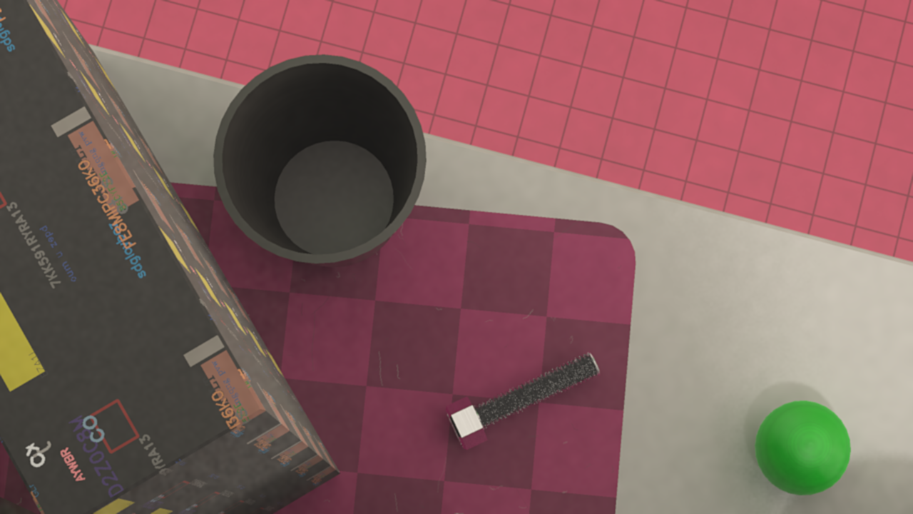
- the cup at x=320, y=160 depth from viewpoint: 76.0cm.
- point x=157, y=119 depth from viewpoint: 76.7cm.
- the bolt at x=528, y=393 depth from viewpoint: 73.8cm.
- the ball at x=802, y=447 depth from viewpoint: 71.2cm.
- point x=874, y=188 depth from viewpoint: 169.0cm.
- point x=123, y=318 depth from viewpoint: 46.7cm.
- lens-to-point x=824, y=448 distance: 71.2cm.
